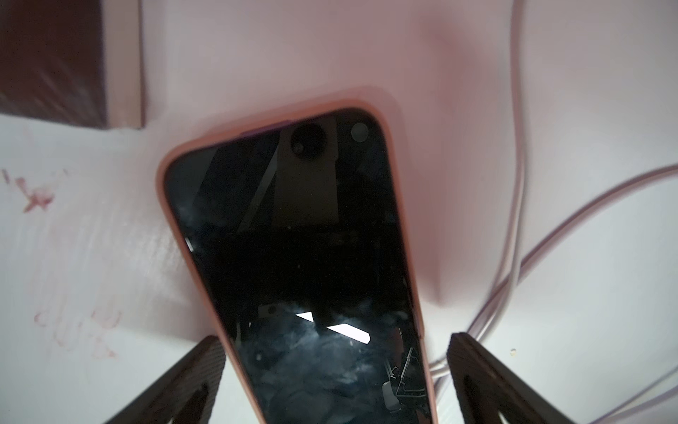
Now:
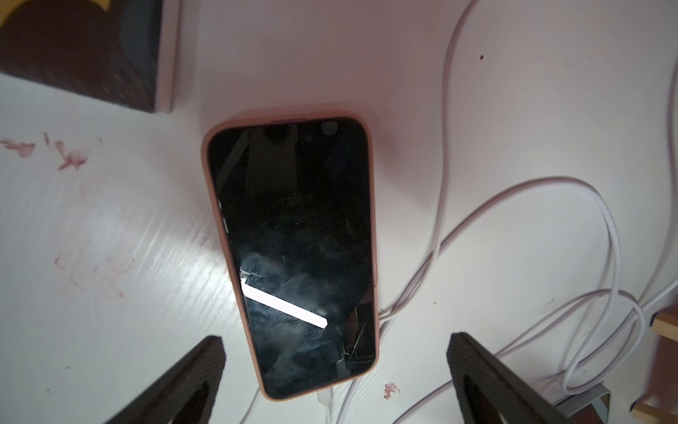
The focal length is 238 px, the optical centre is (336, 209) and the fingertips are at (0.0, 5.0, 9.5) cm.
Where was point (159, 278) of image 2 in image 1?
[153, 334]
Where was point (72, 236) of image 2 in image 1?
[50, 289]
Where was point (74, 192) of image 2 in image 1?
[44, 237]
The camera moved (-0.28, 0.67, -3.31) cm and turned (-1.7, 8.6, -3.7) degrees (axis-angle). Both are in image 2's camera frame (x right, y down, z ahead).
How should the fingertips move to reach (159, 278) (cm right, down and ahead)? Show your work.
Match in image 1: (153, 334)
Lens distortion: small
Corrected for the turn = (153, 334) rotated by (1.7, -8.6, 3.7) degrees = (83, 328)
Disparity in x = 83 - 159 = -76 px
Pixels from centre = 83 - 336 = -253 px
Depth = (focal length * move right - pixels from centre * move ahead) / disparity = (238 * (-0.28) - (-253) * (-3.31)) / (-76) = (-66.64 - 837.43) / (-76) = -904.07 / (-76) = 11.9 cm
Right of the camera ~ -8.9 cm
Down from the camera ~ 3.2 cm
Offset = (right, down, depth) - fingertips = (-8.9, 3.2, 11.9) - (0.0, 5.0, 9.5) = (-8.9, -1.8, 2.4) cm
Is that point where the fingertips would close? no
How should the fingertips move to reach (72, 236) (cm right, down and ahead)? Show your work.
Match in image 1: (50, 289)
Lens distortion: small
Corrected for the turn = (50, 289) rotated by (1.7, -8.6, 3.7) degrees = (-60, 275)
Disparity in x = -60 - 72 = -132 px
Pixels from centre = -60 - 336 = -396 px
Depth = (focal length * move right - pixels from centre * move ahead) / disparity = (238 * (-0.28) - (-396) * (-3.31)) / (-132) = (-66.64 - 1310.76) / (-132) = -1377.4 / (-132) = 10.4 cm
Right of the camera = (x - centre x) * depth / focal length = (72 - 336) * 10.4 / 238 = -11.5 cm
Down from the camera = (y - centre y) * depth / focal length = (236 - 209) * 10.4 / 238 = 1.2 cm
Offset = (right, down, depth) - fingertips = (-11.5, 1.2, 10.4) - (0.0, 5.0, 9.5) = (-11.5, -3.8, 0.9) cm
Is that point where the fingertips would close? no
